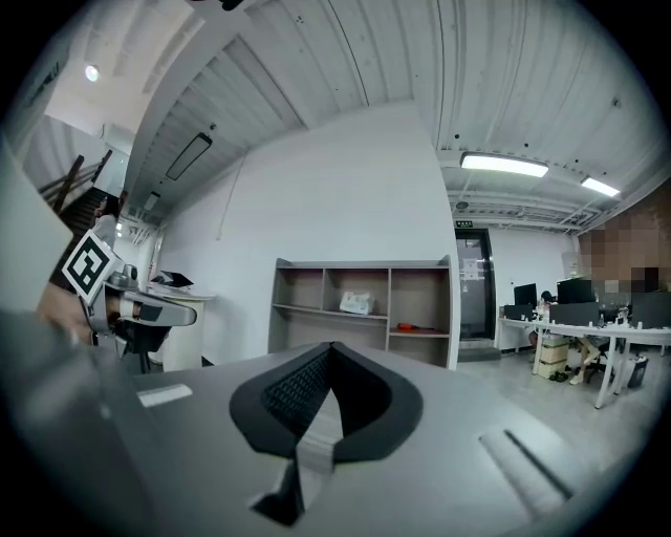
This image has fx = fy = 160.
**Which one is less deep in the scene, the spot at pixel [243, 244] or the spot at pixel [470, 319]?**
spot at pixel [243, 244]

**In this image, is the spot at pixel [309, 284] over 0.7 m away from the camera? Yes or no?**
yes

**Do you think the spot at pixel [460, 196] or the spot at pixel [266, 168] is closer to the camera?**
spot at pixel [266, 168]

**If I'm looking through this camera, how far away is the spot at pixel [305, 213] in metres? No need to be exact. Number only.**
1.0

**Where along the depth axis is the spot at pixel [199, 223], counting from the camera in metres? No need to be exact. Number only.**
1.7

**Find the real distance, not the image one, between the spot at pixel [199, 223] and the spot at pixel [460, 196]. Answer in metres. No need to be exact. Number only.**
3.8

